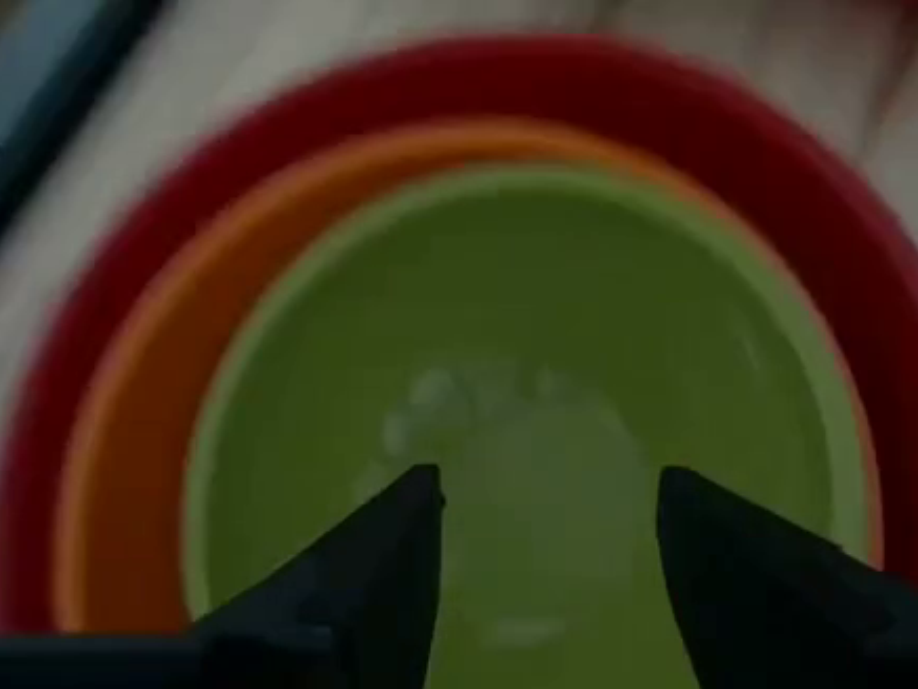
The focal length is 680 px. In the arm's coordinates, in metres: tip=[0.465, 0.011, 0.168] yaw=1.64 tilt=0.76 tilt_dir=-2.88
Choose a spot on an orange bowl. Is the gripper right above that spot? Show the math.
Orange bowl: pixel (116, 538)
Where the gripper would land: (608, 598)
Error right in the picture ≈ -0.138 m
Error up in the picture ≈ 0.011 m
Picture right, in the arm's axes = (cos(yaw), sin(yaw)) = (cos(1.64), sin(1.64)) = (-0.069, 0.998)
Picture up, in the arm's axes = (-sin(yaw), cos(yaw)) = (-0.998, -0.069)
Move = error right × picture right + error up × picture up = -0.138 × (-0.069, 0.998) + 0.011 × (-0.998, -0.069) = (-0.001, -0.138) m
Target = tip + move = (0.465, 0.011) + (-0.001, -0.138) = (0.464, -0.127) m
Length of the move = √((-0.001)² + (-0.138)²) = 0.138 m
Lined up (within 0.02 m)? 0.138 ≥ 0.02, so no
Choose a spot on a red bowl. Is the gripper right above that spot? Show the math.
Red bowl: pixel (589, 82)
Where the gripper would land: (608, 598)
Error right in the picture ≈ 0.007 m, ignoring height (the point only appears left of the landing spot because of the viewpoint)
Error up in the picture ≈ 0.142 m
Picture right, in the arm's axes = (cos(yaw), sin(yaw)) = (cos(1.64), sin(1.64)) = (-0.069, 0.998)
Picture up, in the arm's axes = (-sin(yaw), cos(yaw)) = (-0.998, -0.069)
Move = error right × picture right + error up × picture up = 0.007 × (-0.069, 0.998) + 0.142 × (-0.998, -0.069) = (-0.142, -0.003) m
Target = tip + move = (0.465, 0.011) + (-0.142, -0.003) = (0.323, 0.008) m
Length of the move = √((-0.142)² + (-0.003)²) = 0.142 m
Lined up (within 0.02 m)? 0.142 ≥ 0.02, so no
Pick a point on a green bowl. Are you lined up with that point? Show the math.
Green bowl: pixel (532, 332)
Where the gripper would land: (608, 598)
Error right in the picture ≈ -0.019 m
Error up in the picture ≈ 0.087 m
Picture right, in the arm's axes = (cos(yaw), sin(yaw)) = (cos(1.64), sin(1.64)) = (-0.069, 0.998)
Picture up, in the arm's axes = (-sin(yaw), cos(yaw)) = (-0.998, -0.069)
Move = error right × picture right + error up × picture up = -0.019 × (-0.069, 0.998) + 0.087 × (-0.998, -0.069) = (-0.086, -0.025) m
Target = tip + move = (0.465, 0.011) + (-0.086, -0.025) = (0.379, -0.014) m
Length of the move = √((-0.086)² + (-0.025)²) = 0.090 m
Lined up (within 0.02 m)? 0.090 ≥ 0.02, so no
